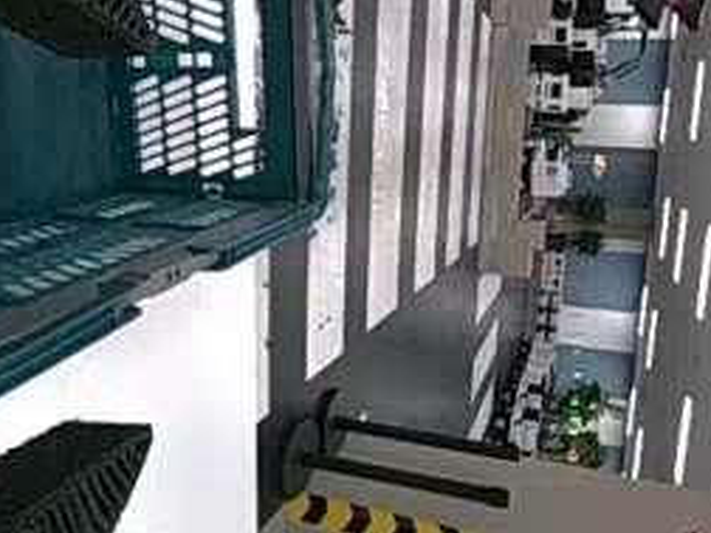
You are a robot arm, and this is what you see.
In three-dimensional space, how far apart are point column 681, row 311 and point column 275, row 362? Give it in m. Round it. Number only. 8.6
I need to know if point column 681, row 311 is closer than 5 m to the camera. No
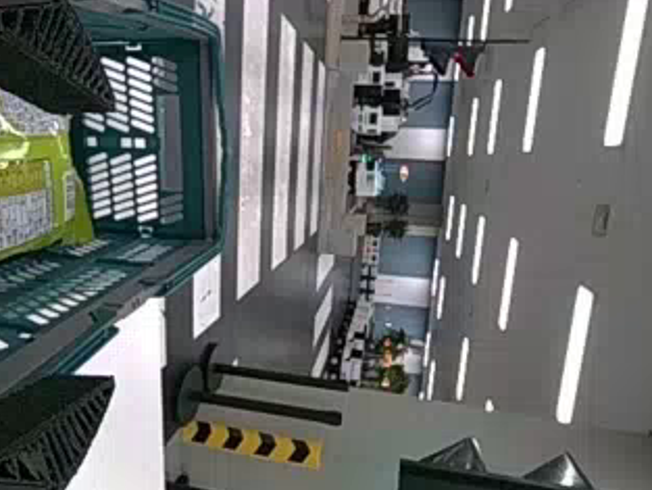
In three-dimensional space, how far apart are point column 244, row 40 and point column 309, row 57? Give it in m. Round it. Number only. 2.2
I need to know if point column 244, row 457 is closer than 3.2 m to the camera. Yes
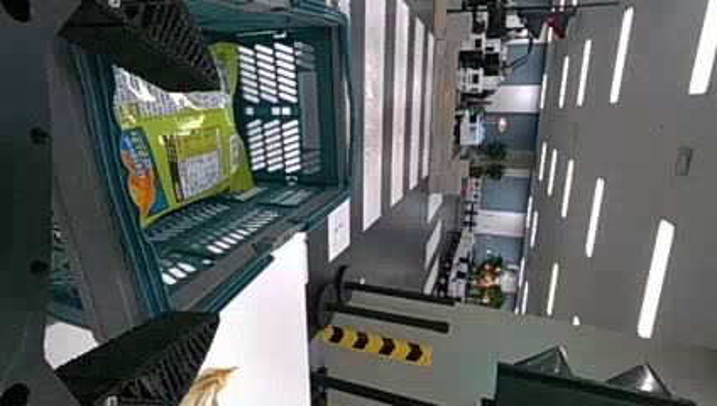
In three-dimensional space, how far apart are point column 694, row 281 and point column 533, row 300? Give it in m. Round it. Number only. 7.7
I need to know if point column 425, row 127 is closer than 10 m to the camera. Yes
